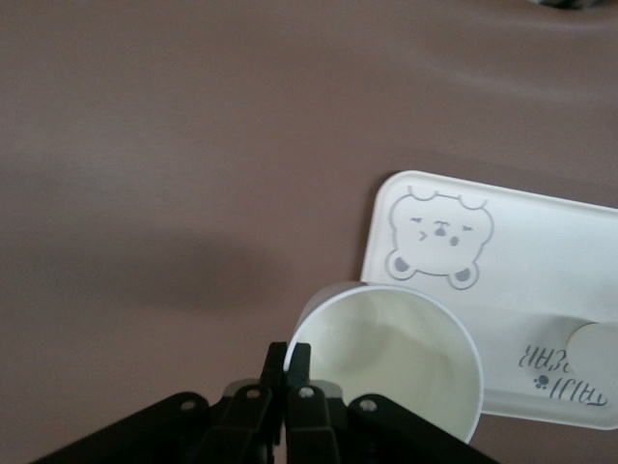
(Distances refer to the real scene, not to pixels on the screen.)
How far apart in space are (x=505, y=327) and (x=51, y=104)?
18.37 inches

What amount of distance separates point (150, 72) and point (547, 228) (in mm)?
395

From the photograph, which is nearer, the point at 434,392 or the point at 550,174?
the point at 434,392

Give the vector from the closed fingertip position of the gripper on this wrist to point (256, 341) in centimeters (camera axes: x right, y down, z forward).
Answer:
(-4.3, 3.8, 19.1)

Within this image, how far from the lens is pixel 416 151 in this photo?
0.346 metres

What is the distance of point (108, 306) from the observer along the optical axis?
0.344 meters

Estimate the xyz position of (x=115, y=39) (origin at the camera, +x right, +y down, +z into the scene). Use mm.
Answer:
(-170, -170, 321)

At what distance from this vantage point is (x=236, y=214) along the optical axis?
34.2 centimetres

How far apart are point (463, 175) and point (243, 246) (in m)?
0.216

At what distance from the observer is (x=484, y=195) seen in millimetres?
351

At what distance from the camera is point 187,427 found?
0.105 m

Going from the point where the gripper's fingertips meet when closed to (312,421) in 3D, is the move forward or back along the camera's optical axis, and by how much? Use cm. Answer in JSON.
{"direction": "back", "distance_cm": 6.5}

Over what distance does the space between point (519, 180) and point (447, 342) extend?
0.259 m

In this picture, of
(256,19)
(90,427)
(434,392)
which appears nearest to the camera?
(434,392)

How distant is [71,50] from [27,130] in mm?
79

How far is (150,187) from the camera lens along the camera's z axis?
0.335 metres

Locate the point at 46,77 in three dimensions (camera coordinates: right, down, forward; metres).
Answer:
(-0.229, -0.137, 0.321)

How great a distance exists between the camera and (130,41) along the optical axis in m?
0.322

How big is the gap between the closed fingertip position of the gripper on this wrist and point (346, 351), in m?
0.054

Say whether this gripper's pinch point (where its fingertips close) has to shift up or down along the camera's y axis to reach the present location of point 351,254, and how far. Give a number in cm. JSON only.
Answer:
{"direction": "up", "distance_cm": 4.5}

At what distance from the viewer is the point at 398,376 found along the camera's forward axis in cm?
18.9

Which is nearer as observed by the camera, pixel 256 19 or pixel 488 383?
pixel 256 19

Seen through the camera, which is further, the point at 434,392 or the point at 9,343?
the point at 9,343

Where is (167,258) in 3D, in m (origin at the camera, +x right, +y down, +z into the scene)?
(-0.133, 0.021, 0.343)

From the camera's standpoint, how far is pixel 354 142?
0.342 metres

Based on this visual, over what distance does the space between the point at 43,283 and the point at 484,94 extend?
440 mm

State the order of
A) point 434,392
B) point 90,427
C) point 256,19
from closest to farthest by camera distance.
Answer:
point 434,392, point 256,19, point 90,427
